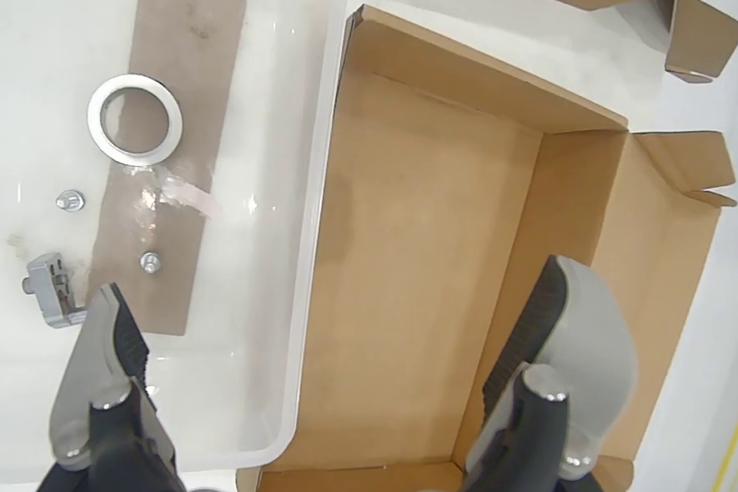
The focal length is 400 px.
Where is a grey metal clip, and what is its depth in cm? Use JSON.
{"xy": [51, 285], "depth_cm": 21.7}
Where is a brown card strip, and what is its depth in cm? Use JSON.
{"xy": [174, 171], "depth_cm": 24.7}
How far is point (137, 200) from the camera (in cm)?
24.3
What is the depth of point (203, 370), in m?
0.280
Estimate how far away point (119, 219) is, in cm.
24.3
